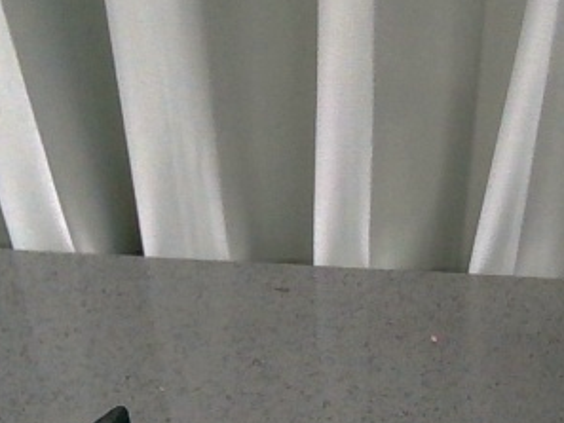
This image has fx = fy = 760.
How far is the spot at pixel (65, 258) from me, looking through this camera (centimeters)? 68.5
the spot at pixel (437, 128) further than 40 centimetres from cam Yes
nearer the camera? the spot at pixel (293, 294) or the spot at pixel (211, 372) spot at pixel (211, 372)
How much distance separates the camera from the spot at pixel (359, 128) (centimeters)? 57.3
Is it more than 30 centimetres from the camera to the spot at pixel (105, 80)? Yes
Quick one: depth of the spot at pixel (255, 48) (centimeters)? 59.5
